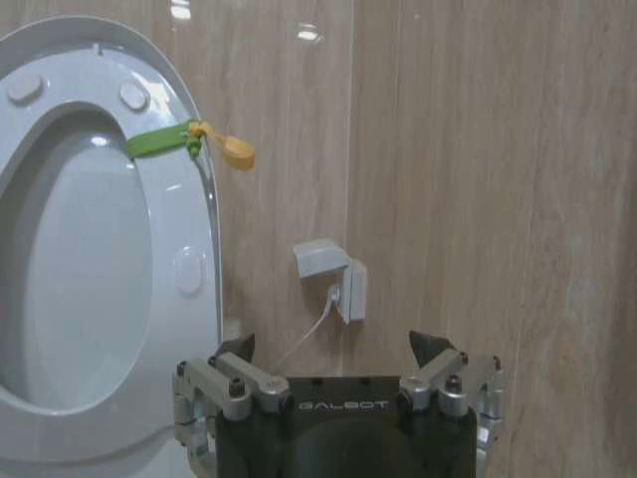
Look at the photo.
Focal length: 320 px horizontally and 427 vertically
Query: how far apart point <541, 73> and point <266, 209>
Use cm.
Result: 55.8
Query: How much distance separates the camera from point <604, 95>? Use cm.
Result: 25.8
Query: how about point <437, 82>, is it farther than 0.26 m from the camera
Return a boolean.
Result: true
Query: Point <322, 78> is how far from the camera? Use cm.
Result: 77.2
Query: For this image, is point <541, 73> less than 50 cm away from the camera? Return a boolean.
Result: true
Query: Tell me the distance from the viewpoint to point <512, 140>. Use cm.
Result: 34.7
